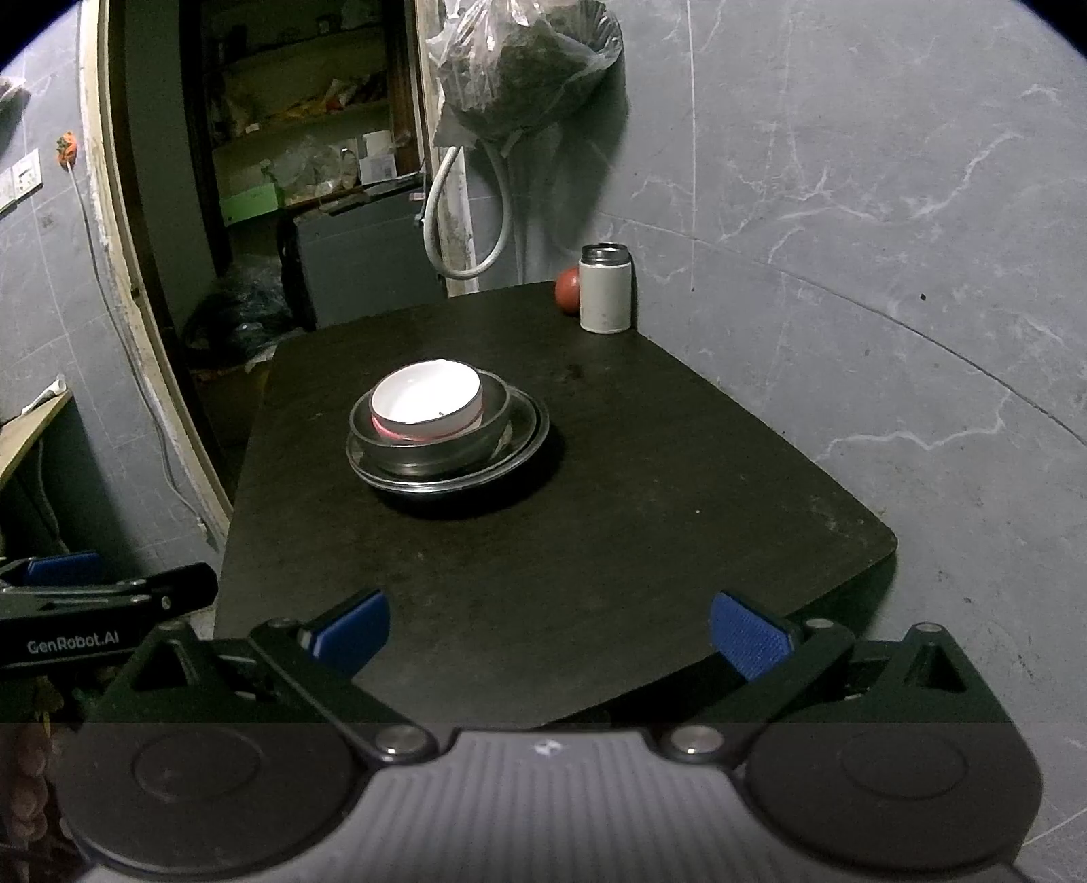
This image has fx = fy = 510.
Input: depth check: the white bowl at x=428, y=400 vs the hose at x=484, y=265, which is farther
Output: the hose
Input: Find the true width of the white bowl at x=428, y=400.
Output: approx. 8.5 cm
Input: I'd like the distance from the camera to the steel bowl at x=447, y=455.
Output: approx. 34.7 cm
